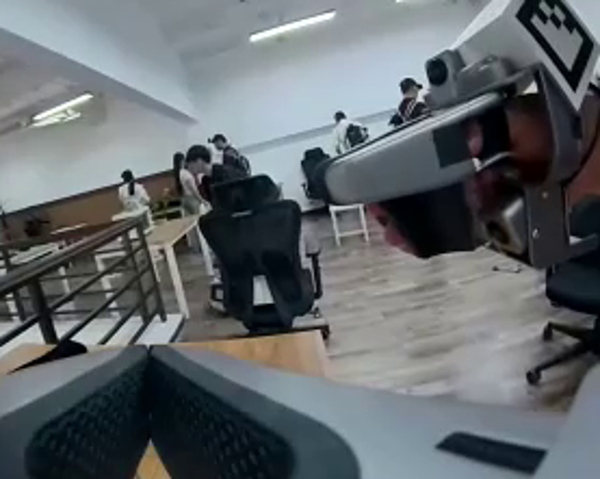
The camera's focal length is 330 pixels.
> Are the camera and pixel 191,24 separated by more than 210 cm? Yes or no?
yes
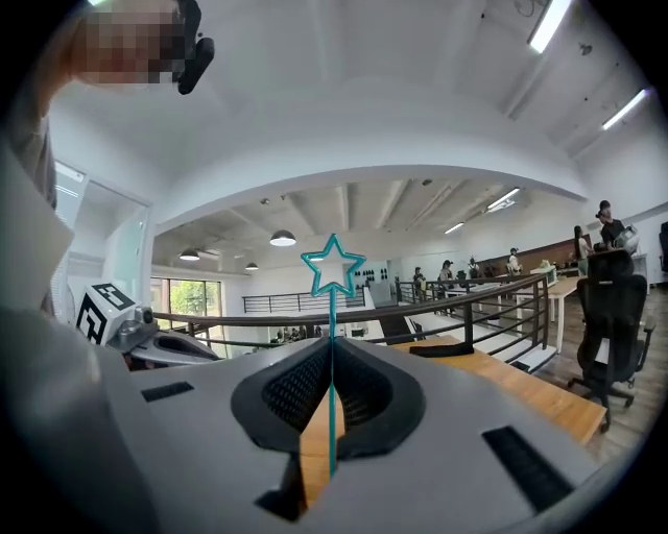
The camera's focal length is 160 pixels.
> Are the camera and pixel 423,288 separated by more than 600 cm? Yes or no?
no
